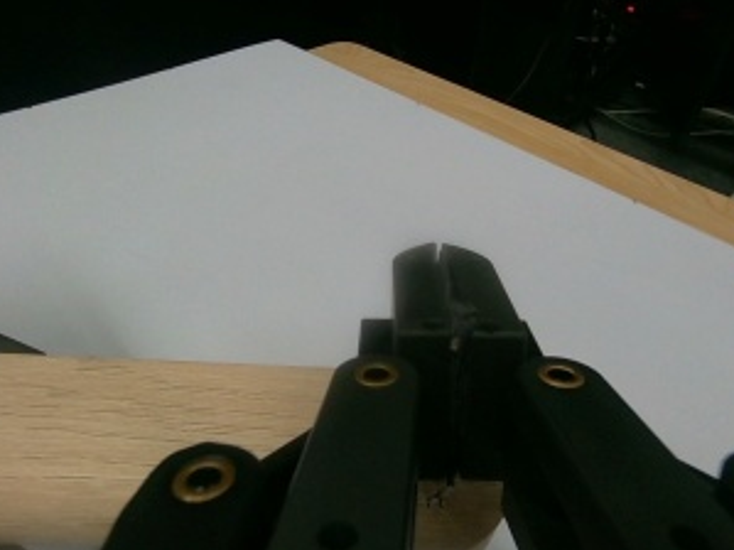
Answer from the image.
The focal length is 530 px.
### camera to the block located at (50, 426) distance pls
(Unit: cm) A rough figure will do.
10 centimeters

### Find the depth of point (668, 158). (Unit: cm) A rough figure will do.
159 centimeters

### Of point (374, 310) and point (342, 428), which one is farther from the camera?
Point (374, 310)

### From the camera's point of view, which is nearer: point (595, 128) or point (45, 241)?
Point (45, 241)

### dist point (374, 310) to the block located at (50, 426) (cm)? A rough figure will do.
19 centimeters

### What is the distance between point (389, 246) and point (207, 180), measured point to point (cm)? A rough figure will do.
14 centimeters

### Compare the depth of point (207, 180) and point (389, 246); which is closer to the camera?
Point (389, 246)

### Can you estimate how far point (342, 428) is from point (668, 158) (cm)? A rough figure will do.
183 centimeters

